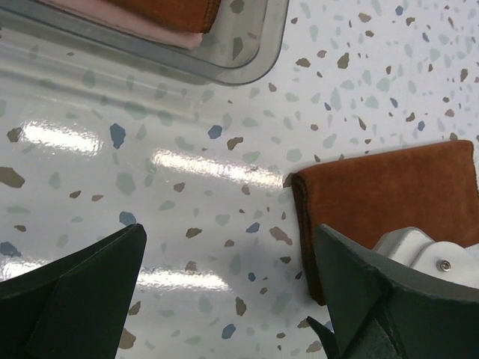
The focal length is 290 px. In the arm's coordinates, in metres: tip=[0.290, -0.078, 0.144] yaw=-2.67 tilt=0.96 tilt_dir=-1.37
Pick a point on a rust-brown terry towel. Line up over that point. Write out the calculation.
Rust-brown terry towel: pixel (371, 196)
Going straight down, the gripper lands at: (182, 216)
Gap right in the picture: about 0.224 m
Gap up in the picture: about 0.021 m
Picture right, in the arm's axes = (cos(yaw), sin(yaw)) = (cos(-2.67), sin(-2.67)) = (-0.891, -0.454)
Picture up, in the arm's axes = (-sin(yaw), cos(yaw)) = (0.454, -0.891)
Move = gap right * picture right + gap up * picture up = 0.224 * (-0.891, -0.454) + 0.021 * (0.454, -0.891) = (-0.190, -0.120) m
Target = tip + move = (0.290, -0.078) + (-0.190, -0.120) = (0.100, -0.198) m
Distance to move = sqrt((-0.190)^2 + (-0.120)^2) = 0.225 m
Lined up before the move (within 0.02 m)? 0.225 >= 0.02, so no
